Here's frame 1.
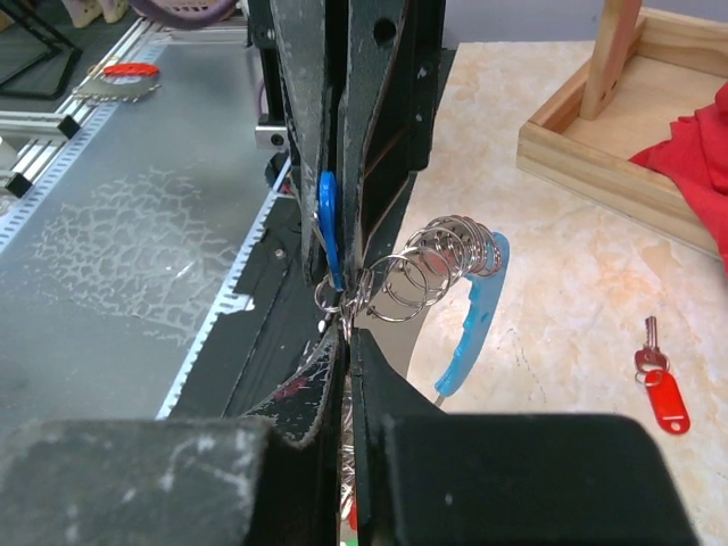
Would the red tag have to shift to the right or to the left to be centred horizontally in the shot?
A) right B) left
B) left
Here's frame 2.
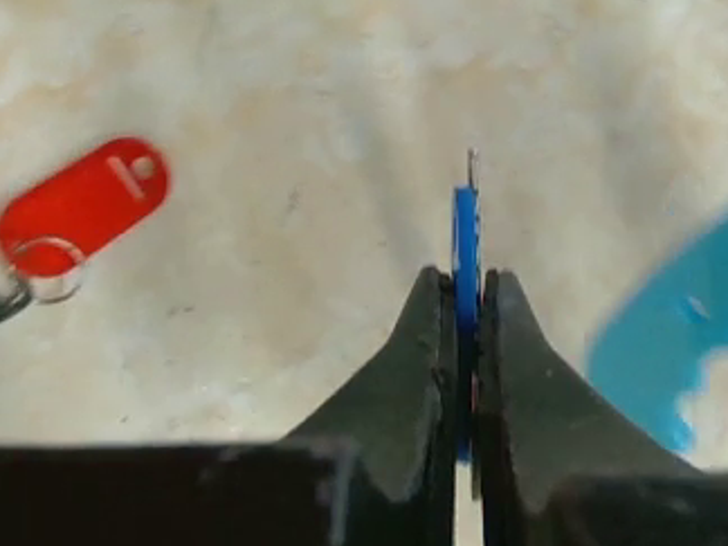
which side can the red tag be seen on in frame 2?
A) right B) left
B) left
